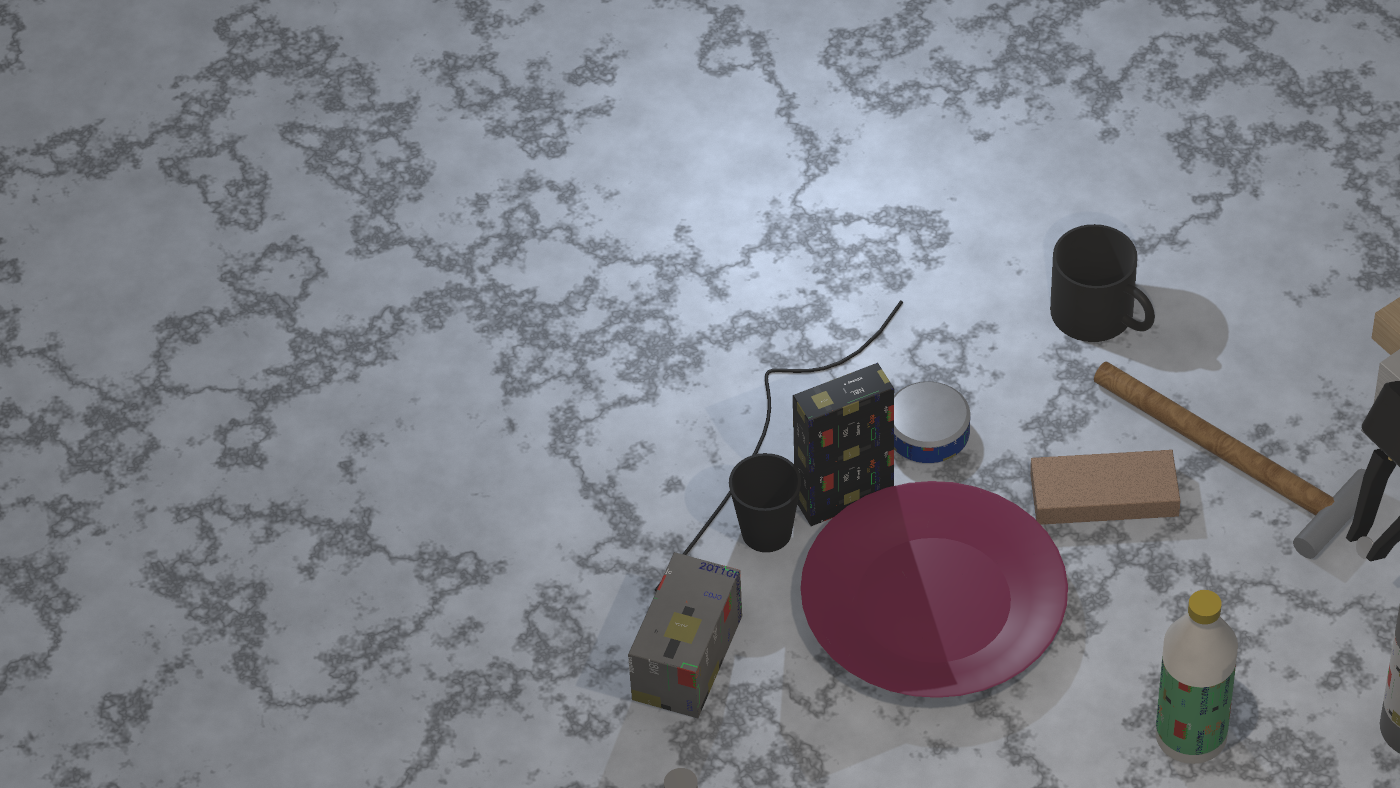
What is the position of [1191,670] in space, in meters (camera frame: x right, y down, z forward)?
(0.455, 0.256, 3.791)

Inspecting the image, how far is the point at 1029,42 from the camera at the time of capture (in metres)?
4.503

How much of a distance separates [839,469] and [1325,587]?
0.492 meters

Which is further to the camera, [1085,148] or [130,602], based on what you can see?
[1085,148]

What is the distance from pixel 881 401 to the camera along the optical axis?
399.4 cm

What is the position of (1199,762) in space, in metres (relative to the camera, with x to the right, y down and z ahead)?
(0.476, 0.351, 3.906)

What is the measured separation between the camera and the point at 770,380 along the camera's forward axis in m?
4.218

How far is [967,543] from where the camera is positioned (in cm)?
407.4

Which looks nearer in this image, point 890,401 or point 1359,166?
point 890,401

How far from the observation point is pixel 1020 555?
4.053m

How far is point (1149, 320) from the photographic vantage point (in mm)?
4187

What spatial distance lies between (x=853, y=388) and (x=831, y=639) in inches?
9.66

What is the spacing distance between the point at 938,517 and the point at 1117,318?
1.004 feet

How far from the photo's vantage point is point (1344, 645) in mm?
3986

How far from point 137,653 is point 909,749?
2.513ft

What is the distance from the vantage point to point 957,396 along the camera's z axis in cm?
415.1

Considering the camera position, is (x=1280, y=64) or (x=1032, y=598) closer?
(x=1032, y=598)
